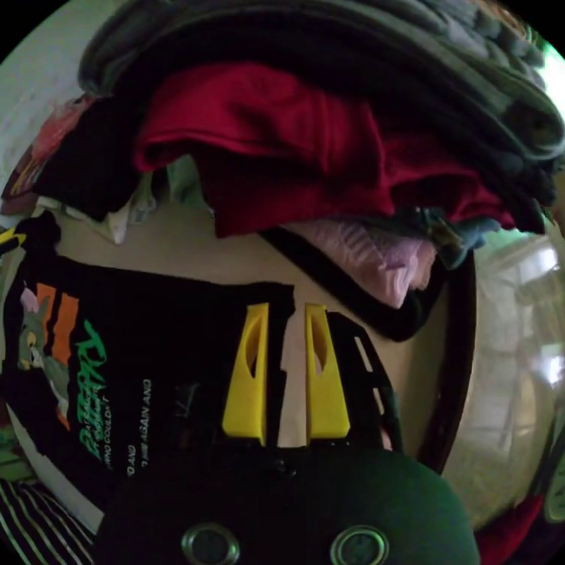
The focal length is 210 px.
Depth-wise, of the spot at pixel [316, 186] and the spot at pixel [454, 329], the nearer is the spot at pixel [316, 186].
The segment joining the spot at pixel [279, 142] and the spot at pixel [193, 364] has a length of 230 mm.
The camera depth at the spot at pixel [168, 228] is 281 mm.
Seen from the camera, the spot at pixel [193, 364] lies at a depth of 217 mm.
